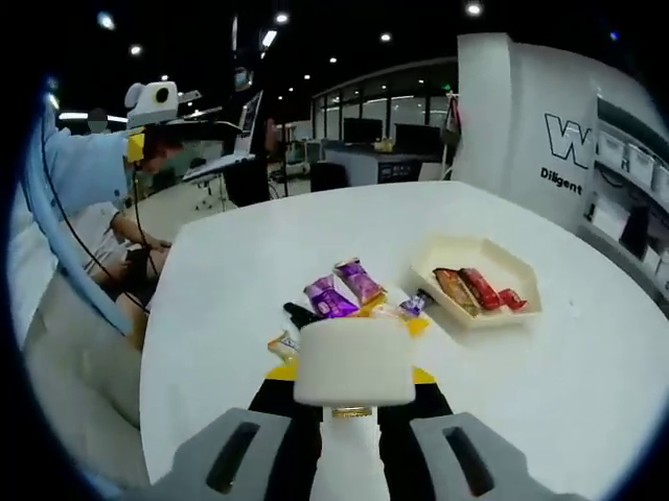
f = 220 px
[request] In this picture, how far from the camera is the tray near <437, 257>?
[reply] Roughly 340 millimeters
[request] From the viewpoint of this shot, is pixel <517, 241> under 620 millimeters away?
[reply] Yep
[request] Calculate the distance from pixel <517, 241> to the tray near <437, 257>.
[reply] Roughly 285 millimeters
